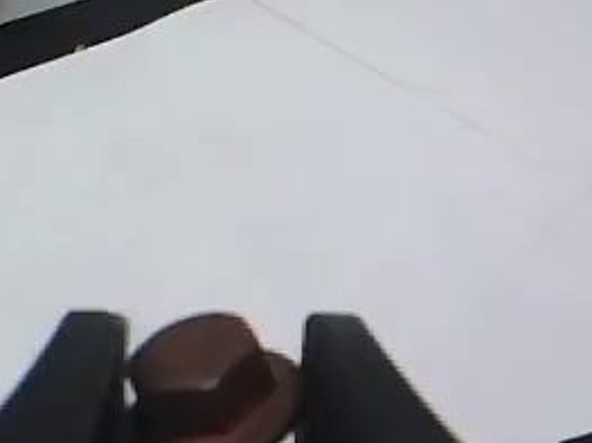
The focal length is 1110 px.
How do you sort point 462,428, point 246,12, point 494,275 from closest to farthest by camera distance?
point 462,428
point 494,275
point 246,12

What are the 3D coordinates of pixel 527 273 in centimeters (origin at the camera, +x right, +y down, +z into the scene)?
(12.2, 2.6, 61.3)

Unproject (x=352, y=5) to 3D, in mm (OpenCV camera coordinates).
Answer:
(39, -147, 753)

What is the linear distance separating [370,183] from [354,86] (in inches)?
4.30

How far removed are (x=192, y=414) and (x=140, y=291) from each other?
419mm

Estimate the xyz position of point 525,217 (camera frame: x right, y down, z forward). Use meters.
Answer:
(0.131, -0.004, 0.656)

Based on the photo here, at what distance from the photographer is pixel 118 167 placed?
593 mm

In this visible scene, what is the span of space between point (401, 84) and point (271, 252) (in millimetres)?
226

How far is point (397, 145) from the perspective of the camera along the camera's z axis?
684 millimetres

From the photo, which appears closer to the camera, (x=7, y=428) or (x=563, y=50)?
(x=7, y=428)

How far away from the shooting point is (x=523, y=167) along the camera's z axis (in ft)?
2.296

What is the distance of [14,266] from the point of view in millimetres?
514

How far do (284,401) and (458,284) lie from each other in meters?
0.485

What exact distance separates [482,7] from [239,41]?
16.1 cm

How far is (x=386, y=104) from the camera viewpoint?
2.366 ft

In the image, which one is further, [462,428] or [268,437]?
[462,428]

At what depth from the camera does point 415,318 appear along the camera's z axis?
0.558 m

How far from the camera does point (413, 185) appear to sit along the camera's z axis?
2.140 ft

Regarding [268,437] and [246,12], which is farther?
[246,12]

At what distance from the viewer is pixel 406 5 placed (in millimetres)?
729

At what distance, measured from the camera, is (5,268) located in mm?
510

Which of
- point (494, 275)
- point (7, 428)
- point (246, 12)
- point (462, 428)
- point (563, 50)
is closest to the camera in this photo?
point (7, 428)
